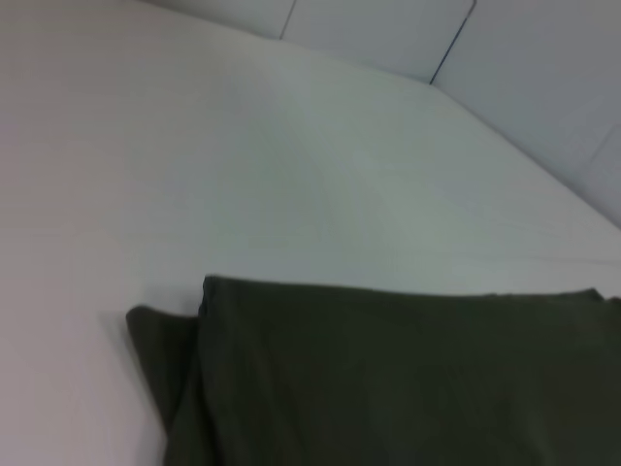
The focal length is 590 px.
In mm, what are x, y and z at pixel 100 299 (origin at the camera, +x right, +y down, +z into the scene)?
(-116, 36, 340)

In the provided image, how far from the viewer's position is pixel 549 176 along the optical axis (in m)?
1.01

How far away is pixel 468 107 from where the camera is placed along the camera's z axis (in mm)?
1180

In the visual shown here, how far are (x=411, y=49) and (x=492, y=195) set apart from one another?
479 mm

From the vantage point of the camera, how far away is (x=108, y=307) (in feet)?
1.11

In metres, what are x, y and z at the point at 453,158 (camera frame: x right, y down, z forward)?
(0.217, -0.114, 0.864)

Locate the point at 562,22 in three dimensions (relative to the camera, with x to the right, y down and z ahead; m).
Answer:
(0.445, -0.370, 1.031)

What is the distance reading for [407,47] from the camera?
115.0 cm

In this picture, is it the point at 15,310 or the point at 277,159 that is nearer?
the point at 15,310

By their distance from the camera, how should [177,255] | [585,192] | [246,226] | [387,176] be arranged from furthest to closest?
[585,192], [387,176], [246,226], [177,255]

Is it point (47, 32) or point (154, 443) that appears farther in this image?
point (47, 32)

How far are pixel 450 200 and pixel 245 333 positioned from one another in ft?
1.38

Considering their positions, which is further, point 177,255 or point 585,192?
point 585,192

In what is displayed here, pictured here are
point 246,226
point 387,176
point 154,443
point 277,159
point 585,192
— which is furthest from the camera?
point 585,192

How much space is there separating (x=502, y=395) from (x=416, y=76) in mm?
904

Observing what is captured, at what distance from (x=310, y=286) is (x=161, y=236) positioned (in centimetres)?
11.2

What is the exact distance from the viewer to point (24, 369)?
0.28 meters

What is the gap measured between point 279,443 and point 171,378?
0.216 ft

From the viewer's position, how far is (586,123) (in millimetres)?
988

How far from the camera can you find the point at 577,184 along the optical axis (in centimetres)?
99.4

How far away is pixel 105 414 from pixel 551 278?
1.672 feet

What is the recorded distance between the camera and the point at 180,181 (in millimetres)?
485

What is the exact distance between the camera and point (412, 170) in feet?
2.44
